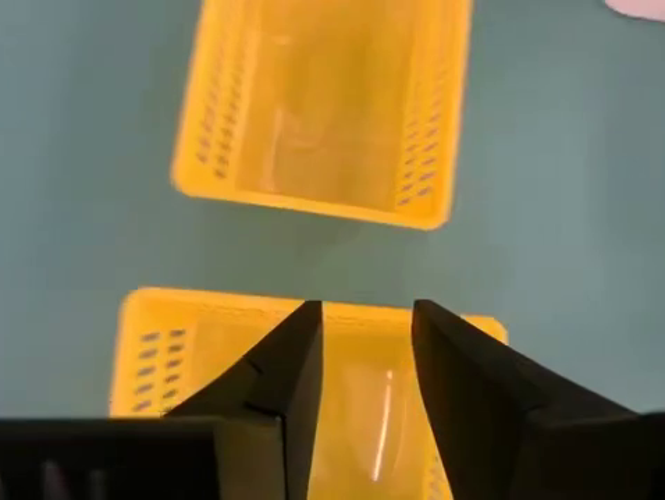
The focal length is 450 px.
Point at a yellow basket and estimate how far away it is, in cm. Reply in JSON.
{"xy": [320, 120], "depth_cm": 24.3}
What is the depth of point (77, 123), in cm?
23.3
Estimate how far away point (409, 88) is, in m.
0.25
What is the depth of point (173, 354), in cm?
20.1
